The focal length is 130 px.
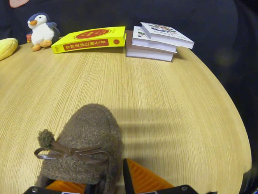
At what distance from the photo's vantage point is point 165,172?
0.509ft

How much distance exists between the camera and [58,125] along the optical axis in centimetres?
19.3

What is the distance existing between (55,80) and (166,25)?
0.645m

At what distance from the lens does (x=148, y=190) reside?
7.2cm

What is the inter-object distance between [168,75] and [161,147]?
233 mm

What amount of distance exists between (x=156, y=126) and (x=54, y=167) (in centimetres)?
17.5

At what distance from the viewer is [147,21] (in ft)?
1.897

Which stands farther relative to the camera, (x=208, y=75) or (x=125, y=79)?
(x=208, y=75)

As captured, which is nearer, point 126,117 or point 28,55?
point 126,117

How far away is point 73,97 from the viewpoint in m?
0.245

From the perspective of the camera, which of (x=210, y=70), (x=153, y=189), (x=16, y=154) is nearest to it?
(x=153, y=189)

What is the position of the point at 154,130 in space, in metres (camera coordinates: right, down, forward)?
(0.046, 0.064, 0.211)

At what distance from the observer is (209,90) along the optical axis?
0.329 m

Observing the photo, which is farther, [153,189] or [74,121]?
[74,121]

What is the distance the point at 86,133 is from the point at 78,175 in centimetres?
5.4

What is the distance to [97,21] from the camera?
0.585 metres

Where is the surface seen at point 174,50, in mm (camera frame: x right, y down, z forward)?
(156, -181, 385)

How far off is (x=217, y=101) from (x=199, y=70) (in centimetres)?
16.3

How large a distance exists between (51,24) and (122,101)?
0.512 m

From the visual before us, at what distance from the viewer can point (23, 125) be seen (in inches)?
6.98

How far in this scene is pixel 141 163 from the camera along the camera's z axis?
164 millimetres

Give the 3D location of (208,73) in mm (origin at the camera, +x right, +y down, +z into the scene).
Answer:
(303, -109, 409)

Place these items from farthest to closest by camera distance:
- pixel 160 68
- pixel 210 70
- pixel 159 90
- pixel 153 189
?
pixel 210 70 → pixel 160 68 → pixel 159 90 → pixel 153 189
